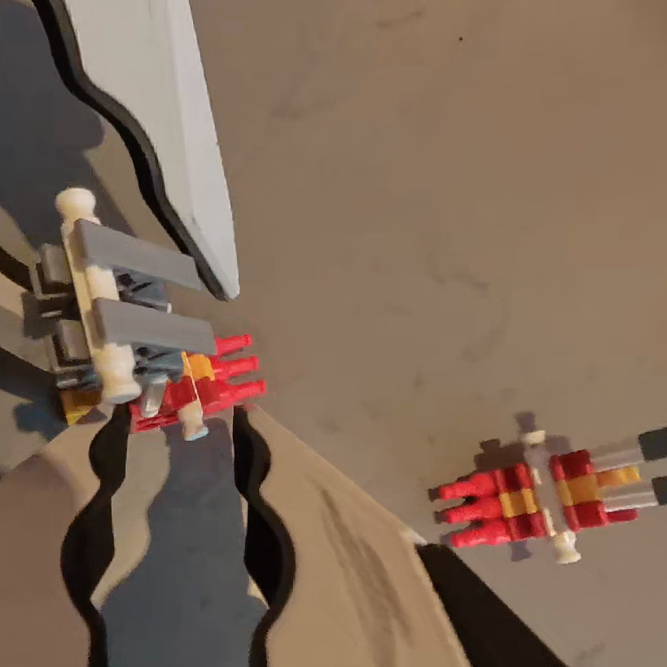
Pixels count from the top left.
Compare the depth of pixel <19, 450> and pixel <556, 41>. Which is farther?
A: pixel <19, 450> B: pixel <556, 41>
B

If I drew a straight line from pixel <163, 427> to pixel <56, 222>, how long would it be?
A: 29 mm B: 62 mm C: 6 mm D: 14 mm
B

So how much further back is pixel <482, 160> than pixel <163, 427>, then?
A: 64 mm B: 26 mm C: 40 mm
A

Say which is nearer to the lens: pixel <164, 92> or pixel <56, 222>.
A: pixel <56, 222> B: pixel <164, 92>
B

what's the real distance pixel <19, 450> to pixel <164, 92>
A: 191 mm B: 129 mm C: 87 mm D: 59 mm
C

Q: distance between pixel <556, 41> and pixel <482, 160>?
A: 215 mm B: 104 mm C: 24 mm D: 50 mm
D

